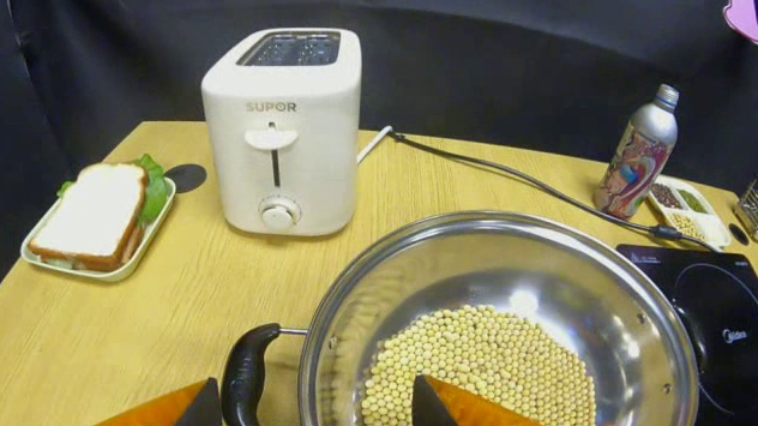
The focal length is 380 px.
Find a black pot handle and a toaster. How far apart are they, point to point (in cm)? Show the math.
Black pot handle: pixel (247, 357), depth ≈ 17.9 cm
Toaster: pixel (284, 84), depth ≈ 24.2 cm
Offset in the image plane ≈ 18.4 cm
Depth offset = 24.2 − 17.9 = 6.3 cm
Straight-line distance = √(offset in the image plane² + depth offset²) = √(18.4² + 6.3²) = 19.4 cm
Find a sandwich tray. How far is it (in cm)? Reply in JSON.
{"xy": [119, 273], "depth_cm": 27.5}
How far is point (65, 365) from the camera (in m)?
0.221
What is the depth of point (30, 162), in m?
0.492
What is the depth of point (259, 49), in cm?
31.3
